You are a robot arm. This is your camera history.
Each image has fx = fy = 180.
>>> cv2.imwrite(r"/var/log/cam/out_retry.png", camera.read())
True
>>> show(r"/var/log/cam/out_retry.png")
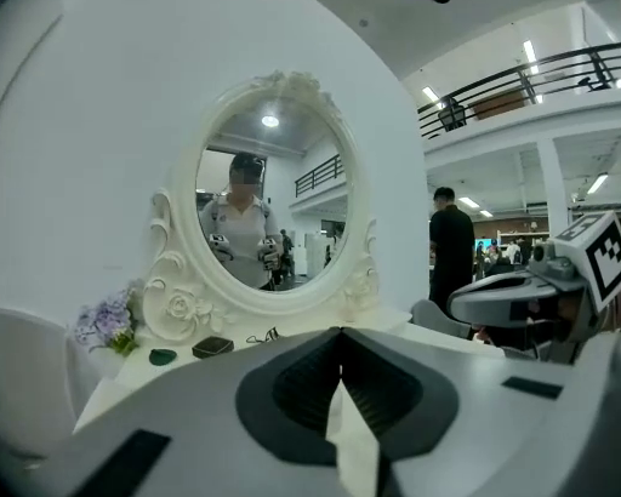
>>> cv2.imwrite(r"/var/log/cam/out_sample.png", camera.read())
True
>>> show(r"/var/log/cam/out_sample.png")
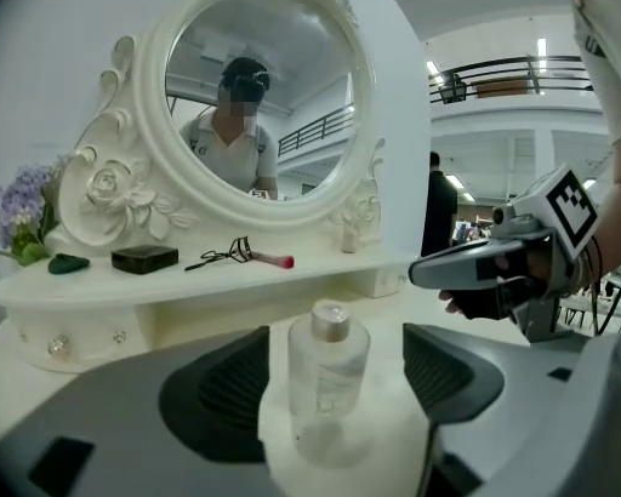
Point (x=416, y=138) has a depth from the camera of 630 mm.
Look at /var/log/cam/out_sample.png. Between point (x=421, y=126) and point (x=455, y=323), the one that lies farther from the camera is point (x=421, y=126).
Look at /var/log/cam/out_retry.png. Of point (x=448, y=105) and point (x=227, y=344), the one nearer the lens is point (x=227, y=344).
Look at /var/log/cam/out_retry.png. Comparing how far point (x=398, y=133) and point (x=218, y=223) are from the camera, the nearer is point (x=218, y=223).
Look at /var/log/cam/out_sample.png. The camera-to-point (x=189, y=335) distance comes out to 218 mm.
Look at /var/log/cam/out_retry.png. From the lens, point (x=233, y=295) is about 384 mm away.
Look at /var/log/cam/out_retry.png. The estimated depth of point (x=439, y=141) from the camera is 2239 mm.
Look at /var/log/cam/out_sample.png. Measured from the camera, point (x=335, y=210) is 403 mm away.
